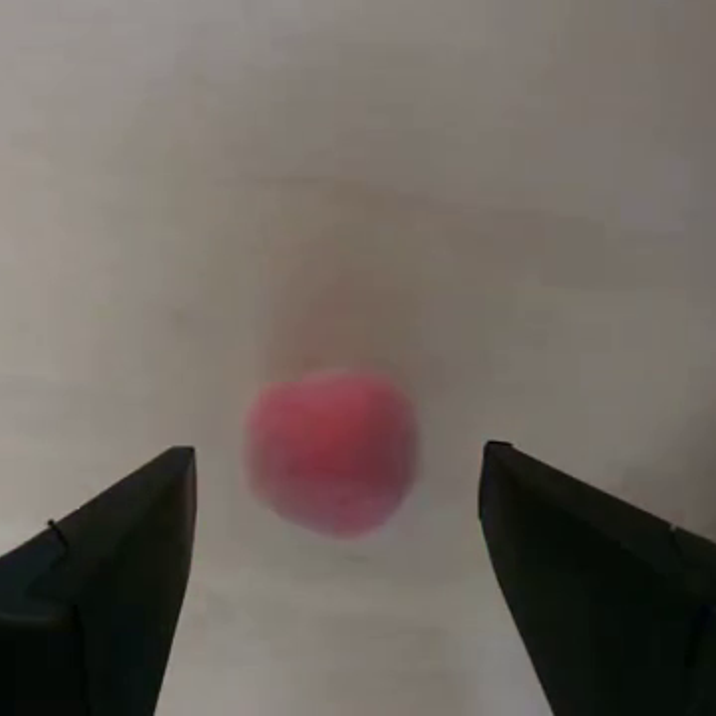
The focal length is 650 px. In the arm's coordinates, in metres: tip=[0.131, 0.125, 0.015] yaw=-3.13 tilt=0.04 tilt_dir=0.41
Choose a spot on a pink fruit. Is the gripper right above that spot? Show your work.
Pink fruit: at (331, 420)
Where the gripper would land: (326, 395)
Error right in the image ≈ 0.001 m
Error up in the image ≈ -0.006 m
Image right, in the arm's axes = (cos(yaw), sin(yaw)) = (cos(-3.13), sin(-3.13)) = (-1.000, -0.012)
Image up, in the arm's axes = (-sin(yaw), cos(yaw)) = (0.012, -1.000)
Move = error right × image right + error up × image up = 0.001 × (-1.000, -0.012) + (-0.006) × (0.012, -1.000) = (-0.001, 0.006) m
Target = tip + move = (0.131, 0.125) + (-0.001, 0.006) = (0.130, 0.131) m
Length of the move = √((-0.001)² + 0.006²) = 0.006 m
Lined up (within 0.02 m)? 0.006 < 0.02, so yes
